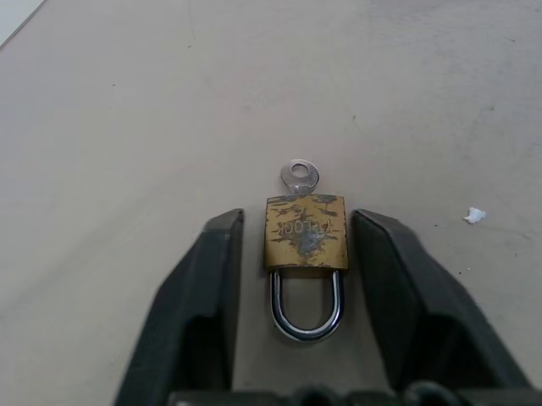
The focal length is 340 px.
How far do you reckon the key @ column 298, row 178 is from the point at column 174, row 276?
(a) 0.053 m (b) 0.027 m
a
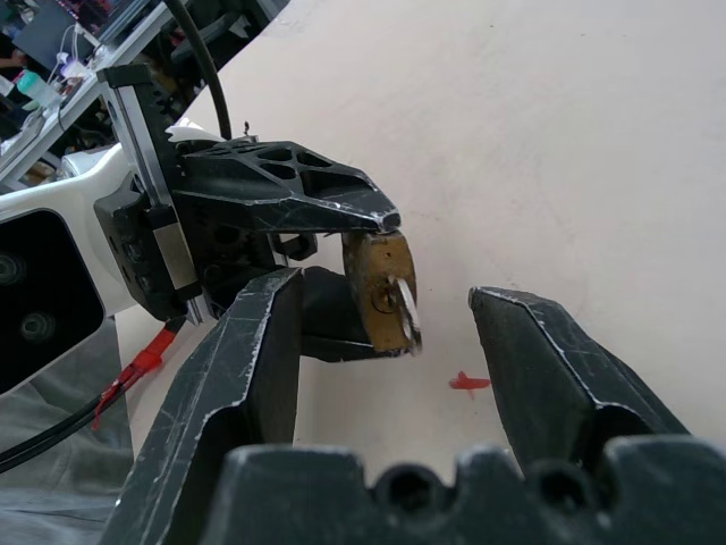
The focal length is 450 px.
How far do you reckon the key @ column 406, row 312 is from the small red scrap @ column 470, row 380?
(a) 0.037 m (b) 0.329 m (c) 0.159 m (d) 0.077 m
d
